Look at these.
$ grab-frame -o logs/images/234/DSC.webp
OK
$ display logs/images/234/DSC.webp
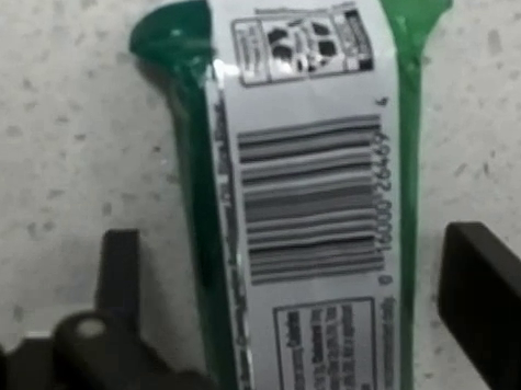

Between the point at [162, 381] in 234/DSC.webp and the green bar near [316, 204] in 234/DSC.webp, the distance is 57 mm.
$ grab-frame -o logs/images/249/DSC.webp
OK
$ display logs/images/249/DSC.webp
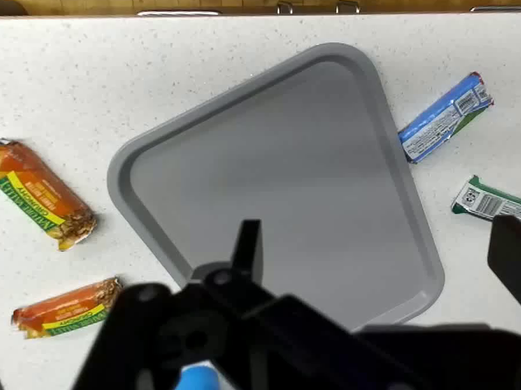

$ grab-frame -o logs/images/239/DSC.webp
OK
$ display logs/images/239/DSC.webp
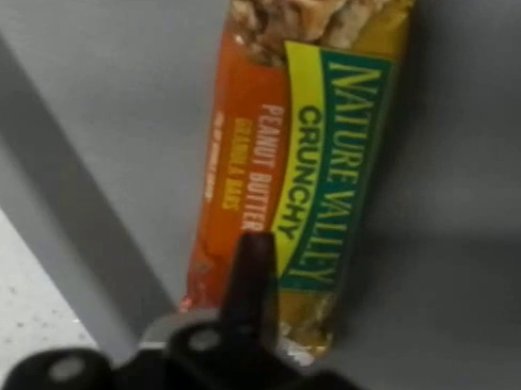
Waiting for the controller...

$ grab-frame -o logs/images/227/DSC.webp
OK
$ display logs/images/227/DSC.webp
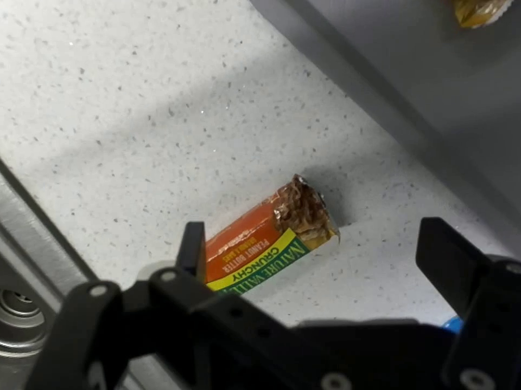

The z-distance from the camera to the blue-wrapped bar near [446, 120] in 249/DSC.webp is 467 mm.
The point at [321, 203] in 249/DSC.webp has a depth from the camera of 508 mm.
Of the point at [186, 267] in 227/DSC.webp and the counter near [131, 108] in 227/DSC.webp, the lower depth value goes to the point at [186, 267] in 227/DSC.webp.
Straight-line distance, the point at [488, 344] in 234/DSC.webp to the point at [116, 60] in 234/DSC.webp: 85 mm.
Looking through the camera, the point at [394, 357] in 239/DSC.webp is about 244 mm away.
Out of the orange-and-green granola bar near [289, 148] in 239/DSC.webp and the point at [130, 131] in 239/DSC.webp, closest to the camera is the orange-and-green granola bar near [289, 148] in 239/DSC.webp.
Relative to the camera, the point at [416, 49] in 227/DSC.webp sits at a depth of 220 mm.
